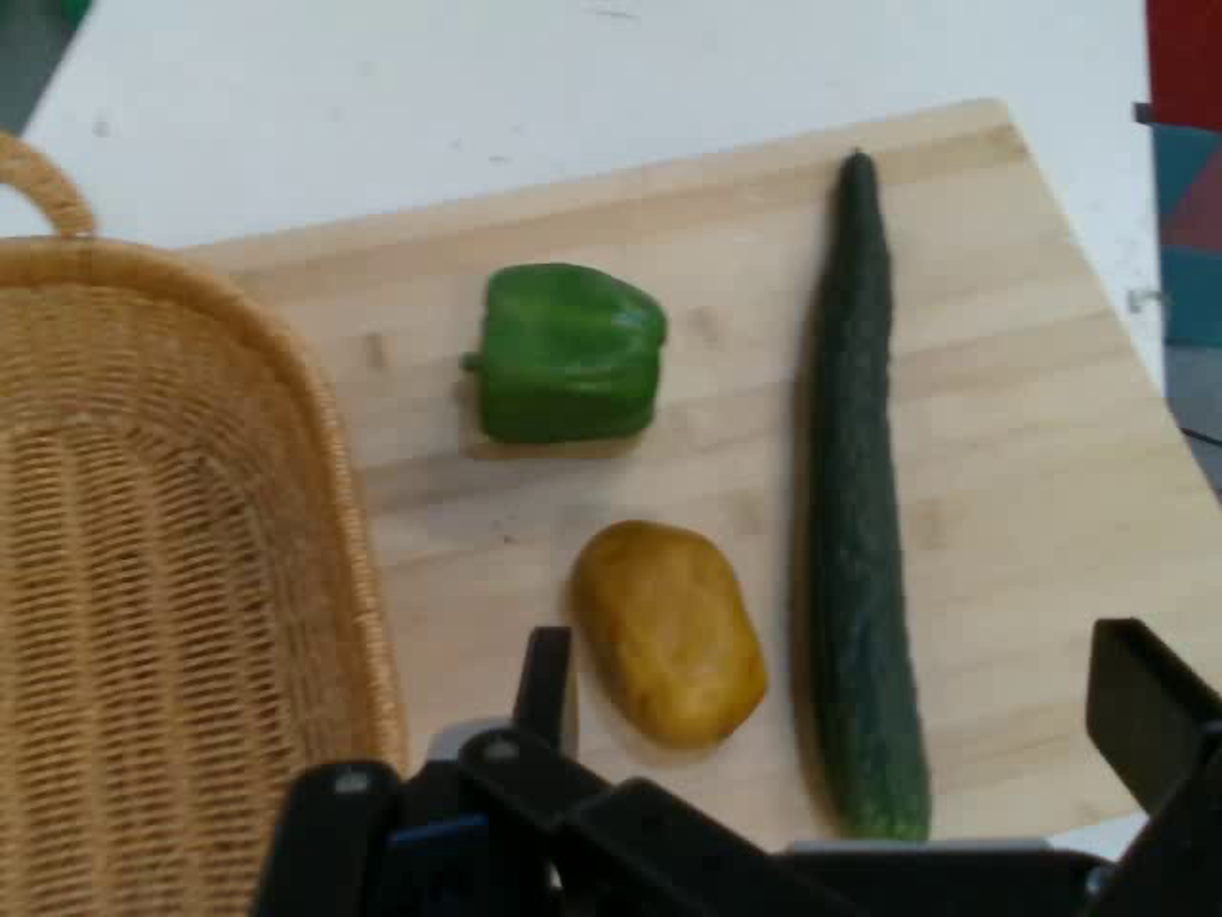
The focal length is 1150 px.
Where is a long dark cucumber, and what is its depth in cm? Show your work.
Location: (863, 518)
Opposite edges: (808, 502), (895, 495)
Size in pixels = sqrt((895 - 808)^2 + (502 - 495)^2) = 87 px
Actual size ≈ 3.5 cm
Distance = focal length * actual size / size in pixels = 1150 * 3.5 / 87 = 46.3 cm
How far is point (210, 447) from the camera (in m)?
0.497
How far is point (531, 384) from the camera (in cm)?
46.3
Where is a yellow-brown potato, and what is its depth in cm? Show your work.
Location: (669, 633)
Opposite edges: (617, 521), (720, 738)
Size in pixels = sqrt((720 - 617)^2 + (738 - 521)^2) = 240 px
Actual size ≈ 9.2 cm
Distance = focal length * actual size / size in pixels = 1150 * 9.2 / 240 = 44.1 cm
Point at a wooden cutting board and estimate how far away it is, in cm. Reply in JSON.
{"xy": [1032, 480], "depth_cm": 51.0}
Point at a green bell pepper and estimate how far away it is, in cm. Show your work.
Location: (568, 356)
Opposite edges: (566, 264), (566, 442)
Size in pixels = 442 - 264 = 178 px
Actual size ≈ 7.5 cm
Distance = focal length * actual size / size in pixels = 1150 * 7.5 / 178 = 48.5 cm
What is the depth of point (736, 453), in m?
0.514
